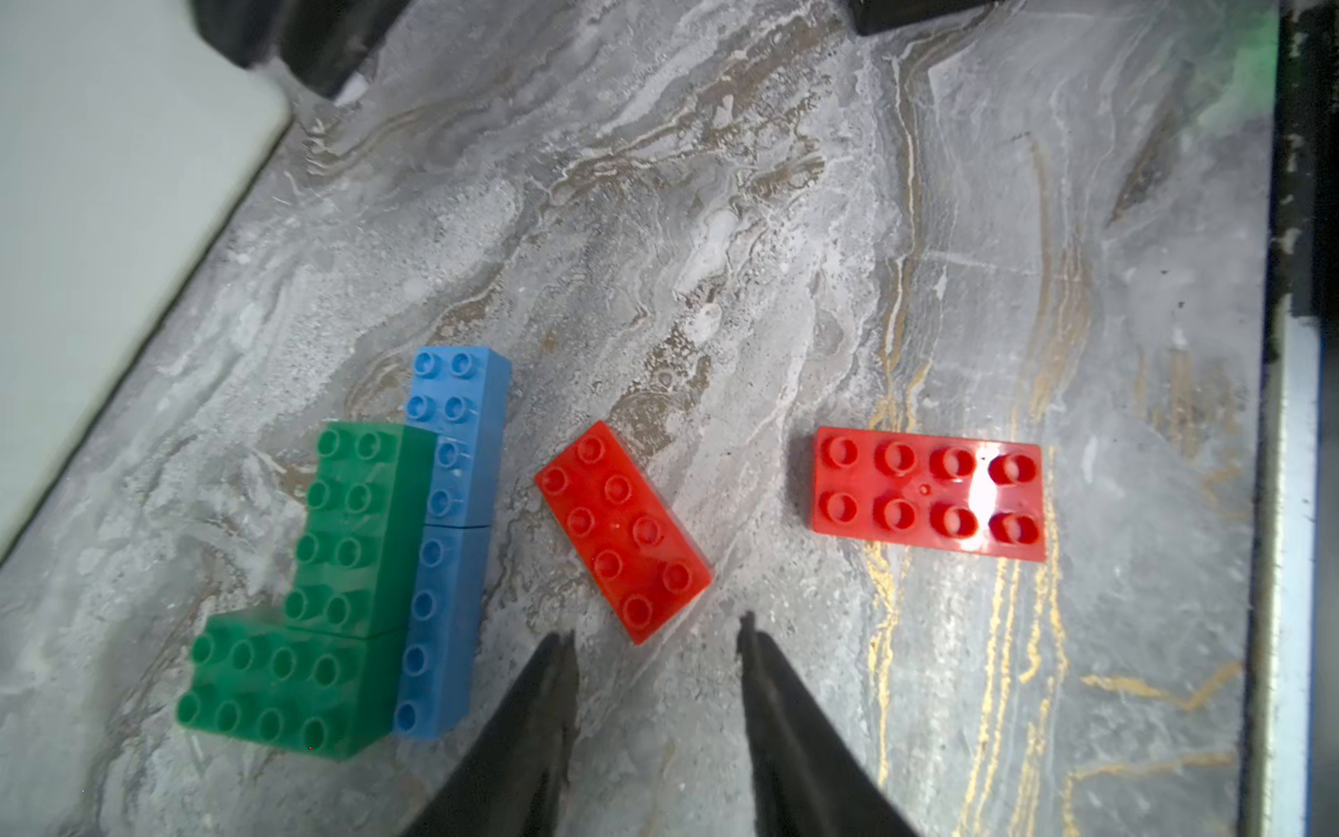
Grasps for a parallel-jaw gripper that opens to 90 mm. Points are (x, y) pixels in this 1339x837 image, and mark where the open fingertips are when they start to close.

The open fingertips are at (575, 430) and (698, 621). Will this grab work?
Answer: Yes

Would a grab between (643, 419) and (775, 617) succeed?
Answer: No

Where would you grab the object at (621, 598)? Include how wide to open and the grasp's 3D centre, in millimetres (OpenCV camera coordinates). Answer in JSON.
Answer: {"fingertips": [[566, 575], [685, 475]], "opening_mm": 56, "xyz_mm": [-12, 44, 171]}

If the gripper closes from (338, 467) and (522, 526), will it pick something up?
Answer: Yes

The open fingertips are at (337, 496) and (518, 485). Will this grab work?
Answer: Yes

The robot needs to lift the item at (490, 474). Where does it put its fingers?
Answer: [[382, 405], [515, 543]]

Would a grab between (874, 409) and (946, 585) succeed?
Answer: Yes

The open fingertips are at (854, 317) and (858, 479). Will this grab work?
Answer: No

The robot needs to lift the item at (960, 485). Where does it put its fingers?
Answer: [[910, 584], [911, 406]]

